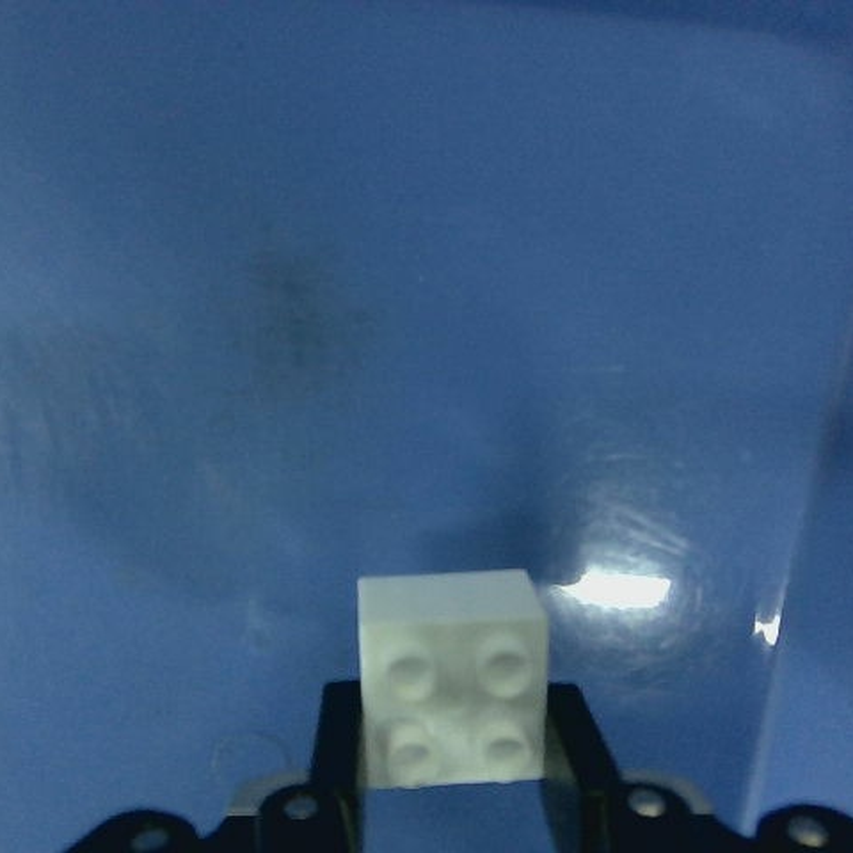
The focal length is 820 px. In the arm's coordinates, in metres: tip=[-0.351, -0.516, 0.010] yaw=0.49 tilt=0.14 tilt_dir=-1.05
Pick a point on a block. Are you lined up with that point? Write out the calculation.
Block: at (452, 644)
Spot straight below the gripper: (459, 724)
Error right in the image ≈ -0.002 m
Error up in the image ≈ 0.024 m
Image right, in the arm's axes = (cos(yaw), sin(yaw)) = (cos(0.49), sin(0.49)) = (0.882, 0.471)
Image up, in the arm's axes = (-sin(yaw), cos(yaw)) = (-0.471, 0.882)
Move = error right · image right + error up · image up = -0.002 · (0.882, 0.471) + 0.024 · (-0.471, 0.882) = (-0.013, 0.020) m
New position = tip + move = (-0.351, -0.516) + (-0.013, 0.020) = (-0.364, -0.496) m
Distance to move = √((-0.013)² + 0.020²) = 0.024 m
Lined up (within 0.02 m)? 0.024 ≥ 0.02, so no
